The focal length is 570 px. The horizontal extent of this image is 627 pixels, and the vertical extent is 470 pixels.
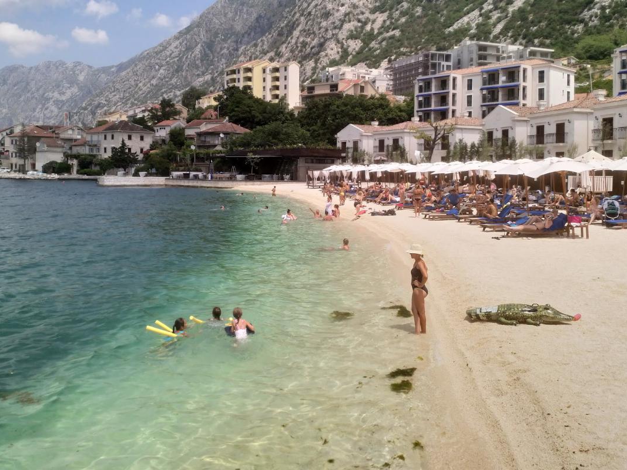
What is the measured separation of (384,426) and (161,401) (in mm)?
2813

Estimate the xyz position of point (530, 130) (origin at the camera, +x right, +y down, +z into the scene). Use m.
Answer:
(16.78, -8.08, 44.91)

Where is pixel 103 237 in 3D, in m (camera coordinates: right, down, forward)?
(-9.17, 0.09, 24.76)

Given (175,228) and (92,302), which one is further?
(175,228)

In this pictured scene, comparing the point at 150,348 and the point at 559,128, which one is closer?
the point at 150,348

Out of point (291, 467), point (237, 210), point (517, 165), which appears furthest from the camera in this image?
point (237, 210)

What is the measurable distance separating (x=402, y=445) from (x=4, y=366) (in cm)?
618

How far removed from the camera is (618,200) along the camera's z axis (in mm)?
22653

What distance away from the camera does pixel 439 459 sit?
538cm

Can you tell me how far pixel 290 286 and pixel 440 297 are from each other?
377 cm

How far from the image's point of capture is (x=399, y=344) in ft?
28.5

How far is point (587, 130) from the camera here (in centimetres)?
4063

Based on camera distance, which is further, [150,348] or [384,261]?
[384,261]

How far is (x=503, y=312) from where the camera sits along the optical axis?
897 centimetres

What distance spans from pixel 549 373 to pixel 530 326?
1985mm

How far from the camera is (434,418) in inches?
244

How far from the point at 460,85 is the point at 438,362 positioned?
73.4 meters

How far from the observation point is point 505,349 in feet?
25.3

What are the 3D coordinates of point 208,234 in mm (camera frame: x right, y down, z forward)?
(-4665, -40, 25244)

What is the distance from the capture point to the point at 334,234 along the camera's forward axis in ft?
76.7

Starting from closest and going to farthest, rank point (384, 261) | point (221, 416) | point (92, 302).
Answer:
point (221, 416) → point (92, 302) → point (384, 261)

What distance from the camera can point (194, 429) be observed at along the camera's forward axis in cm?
633

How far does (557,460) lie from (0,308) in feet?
37.2
